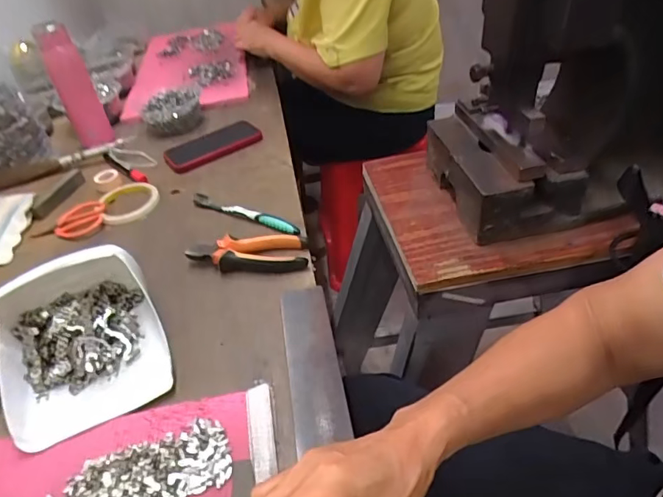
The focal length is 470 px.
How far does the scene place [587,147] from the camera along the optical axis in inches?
23.10

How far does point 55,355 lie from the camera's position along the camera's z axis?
0.46 meters

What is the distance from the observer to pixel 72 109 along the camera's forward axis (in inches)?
32.53

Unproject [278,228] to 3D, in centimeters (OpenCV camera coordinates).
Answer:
(-7.2, -2.7, 62.6)

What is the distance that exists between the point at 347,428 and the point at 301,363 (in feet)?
0.25

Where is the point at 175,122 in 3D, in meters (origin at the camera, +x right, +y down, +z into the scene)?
(-0.295, -0.238, 0.872)

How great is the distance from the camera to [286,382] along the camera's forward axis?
0.44 meters

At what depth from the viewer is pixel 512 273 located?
1.946 ft

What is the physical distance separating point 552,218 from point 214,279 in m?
0.43

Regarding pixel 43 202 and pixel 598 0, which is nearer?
pixel 598 0

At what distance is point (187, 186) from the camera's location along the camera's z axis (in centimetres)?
74.0

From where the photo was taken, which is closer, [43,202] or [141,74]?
[43,202]

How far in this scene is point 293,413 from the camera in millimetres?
417

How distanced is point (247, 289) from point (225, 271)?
40 millimetres

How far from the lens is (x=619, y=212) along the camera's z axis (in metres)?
0.63

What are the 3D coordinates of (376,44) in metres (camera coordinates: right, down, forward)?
(0.094, -0.435, 1.014)

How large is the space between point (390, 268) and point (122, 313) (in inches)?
22.05

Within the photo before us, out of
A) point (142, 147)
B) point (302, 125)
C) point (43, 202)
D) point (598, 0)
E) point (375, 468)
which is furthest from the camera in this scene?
point (302, 125)

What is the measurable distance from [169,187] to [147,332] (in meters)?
0.31

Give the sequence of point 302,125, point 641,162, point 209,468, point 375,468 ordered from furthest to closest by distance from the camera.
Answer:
point 302,125, point 641,162, point 209,468, point 375,468

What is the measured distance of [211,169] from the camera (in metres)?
0.76

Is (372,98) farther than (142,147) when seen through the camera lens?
Yes

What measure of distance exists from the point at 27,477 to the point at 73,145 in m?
0.80
